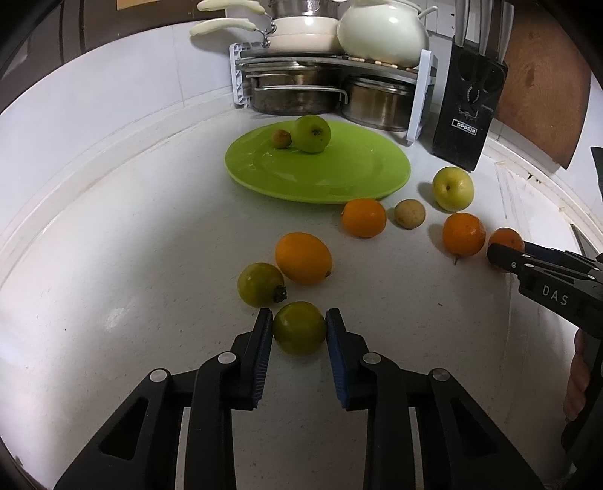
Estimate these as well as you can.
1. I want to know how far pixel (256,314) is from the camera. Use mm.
144 mm.
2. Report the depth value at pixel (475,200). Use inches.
9.3 in.
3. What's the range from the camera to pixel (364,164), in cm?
25.7 cm.
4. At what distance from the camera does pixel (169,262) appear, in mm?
170 mm.
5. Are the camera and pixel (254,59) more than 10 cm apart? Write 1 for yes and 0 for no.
1
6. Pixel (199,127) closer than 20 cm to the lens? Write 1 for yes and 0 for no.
0
